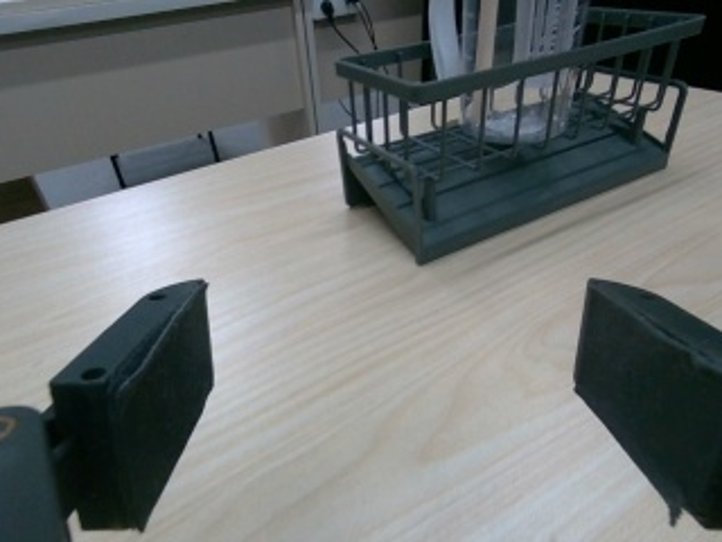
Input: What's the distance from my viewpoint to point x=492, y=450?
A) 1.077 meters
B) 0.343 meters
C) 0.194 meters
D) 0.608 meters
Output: C)
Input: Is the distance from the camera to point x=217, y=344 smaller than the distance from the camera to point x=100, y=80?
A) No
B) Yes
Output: B)
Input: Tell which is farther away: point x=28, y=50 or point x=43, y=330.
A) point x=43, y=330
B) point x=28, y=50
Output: B)
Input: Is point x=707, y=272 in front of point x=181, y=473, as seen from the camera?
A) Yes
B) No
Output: B)
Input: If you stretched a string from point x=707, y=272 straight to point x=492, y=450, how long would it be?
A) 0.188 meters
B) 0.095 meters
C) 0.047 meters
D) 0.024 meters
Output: A)
